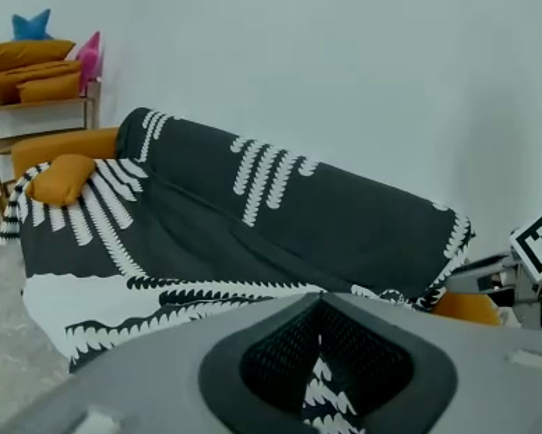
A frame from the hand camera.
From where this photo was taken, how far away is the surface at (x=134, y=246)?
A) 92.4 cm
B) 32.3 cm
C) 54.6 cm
C
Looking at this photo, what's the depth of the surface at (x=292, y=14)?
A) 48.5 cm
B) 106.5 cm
A
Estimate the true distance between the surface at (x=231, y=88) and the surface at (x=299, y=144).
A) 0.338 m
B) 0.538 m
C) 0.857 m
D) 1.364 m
A
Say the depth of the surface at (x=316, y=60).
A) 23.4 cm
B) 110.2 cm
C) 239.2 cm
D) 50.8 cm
D
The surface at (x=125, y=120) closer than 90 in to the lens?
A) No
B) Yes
B
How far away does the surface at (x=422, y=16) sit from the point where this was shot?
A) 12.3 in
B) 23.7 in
A
